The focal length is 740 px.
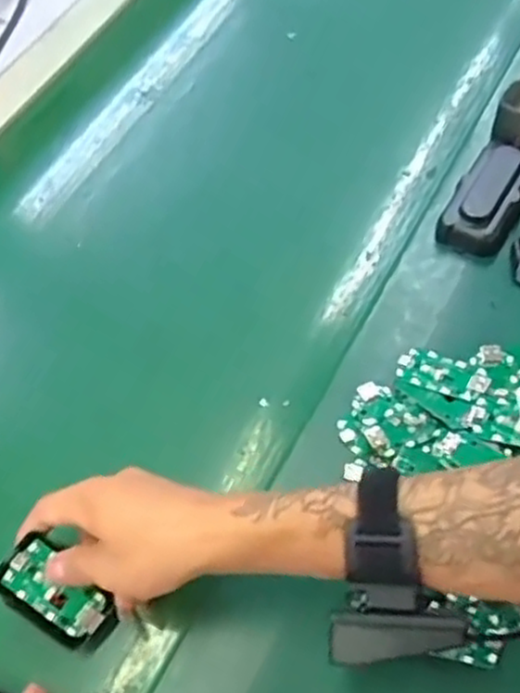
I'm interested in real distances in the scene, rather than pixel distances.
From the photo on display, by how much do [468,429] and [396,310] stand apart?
0.126m

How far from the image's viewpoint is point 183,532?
0.387m

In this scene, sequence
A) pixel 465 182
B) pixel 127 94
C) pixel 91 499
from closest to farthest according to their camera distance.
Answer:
pixel 91 499 < pixel 465 182 < pixel 127 94

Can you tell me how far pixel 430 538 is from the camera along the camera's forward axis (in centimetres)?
35.2

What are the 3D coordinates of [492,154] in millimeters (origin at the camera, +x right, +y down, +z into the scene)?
(194, -160, 607)

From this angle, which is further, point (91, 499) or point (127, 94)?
point (127, 94)

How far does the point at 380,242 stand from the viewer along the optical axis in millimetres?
596

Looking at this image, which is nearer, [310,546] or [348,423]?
[310,546]

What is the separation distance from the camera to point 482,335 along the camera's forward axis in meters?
0.554

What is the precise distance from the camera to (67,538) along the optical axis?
0.455 metres

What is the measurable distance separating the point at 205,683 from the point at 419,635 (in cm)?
14.0

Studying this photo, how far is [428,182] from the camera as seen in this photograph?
0.636 m

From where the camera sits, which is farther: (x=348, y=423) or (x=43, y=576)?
(x=348, y=423)

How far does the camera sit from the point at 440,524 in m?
0.351

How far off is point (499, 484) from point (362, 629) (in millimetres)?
103

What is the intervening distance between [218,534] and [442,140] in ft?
1.426

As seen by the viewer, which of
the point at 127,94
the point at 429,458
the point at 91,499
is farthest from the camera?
the point at 127,94

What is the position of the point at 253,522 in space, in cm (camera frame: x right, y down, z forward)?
(-0.3, 8.9, 37.4)

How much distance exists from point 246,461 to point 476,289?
22.0 cm

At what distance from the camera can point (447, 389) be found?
0.503 meters

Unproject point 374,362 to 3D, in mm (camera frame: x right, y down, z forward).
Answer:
(88, 13, 559)

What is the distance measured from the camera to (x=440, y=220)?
22.49 inches

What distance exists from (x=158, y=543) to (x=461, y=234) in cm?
33.6
